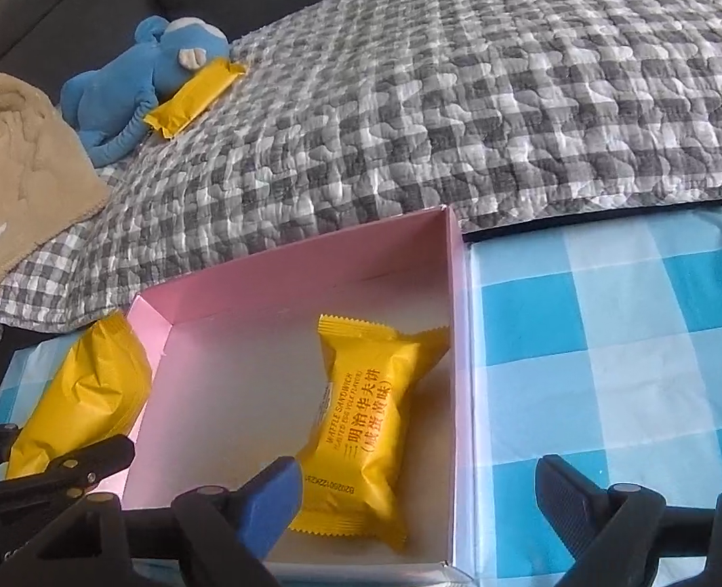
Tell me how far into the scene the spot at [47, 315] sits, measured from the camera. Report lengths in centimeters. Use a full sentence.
From the viewpoint of this photo, the spot at [47, 315] is 49.5 centimeters away.
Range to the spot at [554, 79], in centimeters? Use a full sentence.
From the lens, the spot at [554, 79] is about 29.3 centimeters away.
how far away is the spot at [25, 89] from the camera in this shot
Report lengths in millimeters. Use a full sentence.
Along the camera's viewing axis, the spot at [25, 89] is 702 millimeters out.
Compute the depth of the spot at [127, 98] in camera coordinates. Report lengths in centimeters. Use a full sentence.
The distance between the lens and the spot at [127, 98] is 61.6 centimeters.
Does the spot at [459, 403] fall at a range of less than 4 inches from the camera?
no
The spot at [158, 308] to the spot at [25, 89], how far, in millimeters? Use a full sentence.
The straight-line distance between the spot at [158, 308] and the spot at [25, 89] is 668 millimeters.
